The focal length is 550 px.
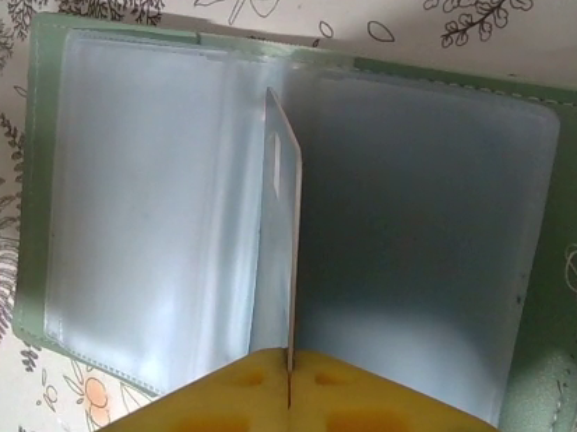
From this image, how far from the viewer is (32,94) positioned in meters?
0.176

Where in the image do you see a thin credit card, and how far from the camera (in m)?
[281, 211], 0.118 m

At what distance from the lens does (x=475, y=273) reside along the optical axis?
111mm

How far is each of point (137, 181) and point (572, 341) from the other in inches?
4.43

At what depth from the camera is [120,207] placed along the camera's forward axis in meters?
0.158

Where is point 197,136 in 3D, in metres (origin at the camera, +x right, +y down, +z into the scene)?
(-0.024, -0.021, 0.140)

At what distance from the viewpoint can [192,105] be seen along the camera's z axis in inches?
5.48

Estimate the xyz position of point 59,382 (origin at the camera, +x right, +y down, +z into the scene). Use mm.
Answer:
(-81, 58, 196)

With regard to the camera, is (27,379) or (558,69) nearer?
(558,69)

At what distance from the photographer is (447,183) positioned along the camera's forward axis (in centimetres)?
11.0

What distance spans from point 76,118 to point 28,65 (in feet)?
0.109

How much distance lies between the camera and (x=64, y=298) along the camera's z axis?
0.181 m

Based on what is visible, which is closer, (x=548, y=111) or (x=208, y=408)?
(x=208, y=408)

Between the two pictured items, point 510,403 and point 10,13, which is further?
point 10,13

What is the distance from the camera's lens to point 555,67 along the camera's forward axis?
0.333 feet

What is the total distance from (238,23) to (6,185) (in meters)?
0.113

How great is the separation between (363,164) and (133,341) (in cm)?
9.4

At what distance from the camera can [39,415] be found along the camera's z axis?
0.674ft

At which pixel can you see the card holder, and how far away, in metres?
[418,225], 0.114 metres
